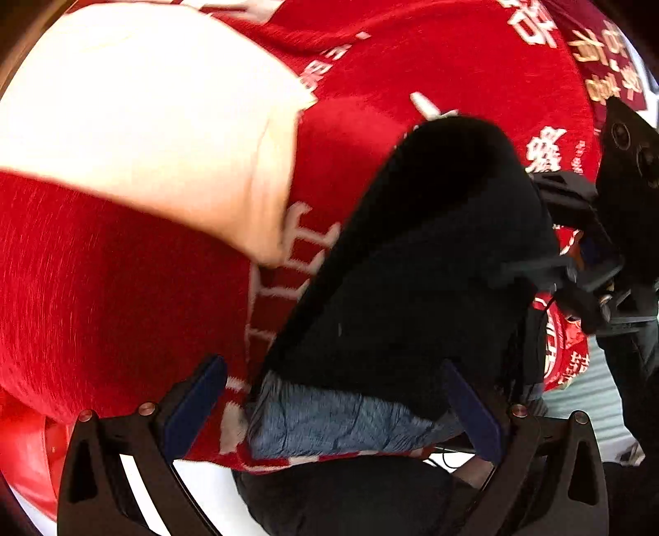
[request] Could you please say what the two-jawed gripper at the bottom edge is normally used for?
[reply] It is normally used for grasping and holding objects.
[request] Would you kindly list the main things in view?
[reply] Red fabric with white lettering, pale cloth, black cloth, blue-grey cloth, gripper jaws, and black robotic equipment.
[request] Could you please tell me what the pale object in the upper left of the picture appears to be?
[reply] It appears to be a piece of cream or pale peach cloth.
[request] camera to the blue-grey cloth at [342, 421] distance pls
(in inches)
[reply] 5 in.
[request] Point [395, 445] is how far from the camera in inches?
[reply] 5 in.
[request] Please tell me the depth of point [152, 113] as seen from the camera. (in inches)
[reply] 4 in.
